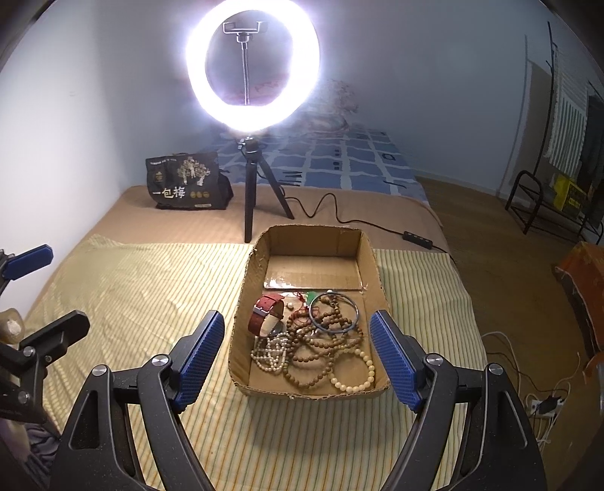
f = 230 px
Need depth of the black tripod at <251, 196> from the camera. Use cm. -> Estimated at 43.7 centimetres.
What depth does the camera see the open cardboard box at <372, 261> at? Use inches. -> The open cardboard box at <372, 261> sits about 12.8 inches away.
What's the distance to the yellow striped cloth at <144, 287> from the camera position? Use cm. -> That's 35.9 centimetres.
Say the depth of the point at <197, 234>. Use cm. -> Approximately 48.1 centimetres.
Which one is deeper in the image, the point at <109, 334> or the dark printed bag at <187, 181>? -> The dark printed bag at <187, 181> is further away.
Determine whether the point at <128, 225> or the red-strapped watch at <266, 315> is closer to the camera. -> It looks like the red-strapped watch at <266, 315> is nearer.
